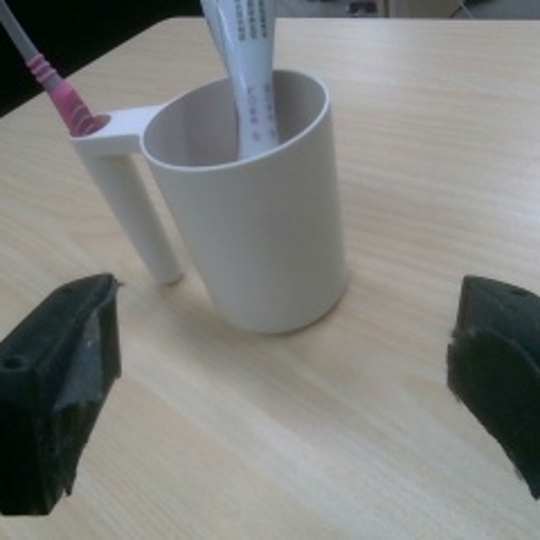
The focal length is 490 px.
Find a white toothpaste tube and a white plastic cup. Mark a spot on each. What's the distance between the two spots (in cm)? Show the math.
White toothpaste tube: pixel (235, 37), depth ≈ 17.5 cm
White plastic cup: pixel (255, 208), depth ≈ 17.8 cm
Gap in the image plane ≈ 6.2 cm
Depth gap = 17.8 − 17.5 = 0.3 cm
Distance = √(gap in the image plane² + depth gap²) = √(6.2² + 0.3²) = 6.2 cm
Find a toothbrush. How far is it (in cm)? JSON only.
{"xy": [84, 124], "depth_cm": 21.1}
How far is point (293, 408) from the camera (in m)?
0.206
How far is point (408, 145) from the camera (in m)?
0.313
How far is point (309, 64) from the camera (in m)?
0.435
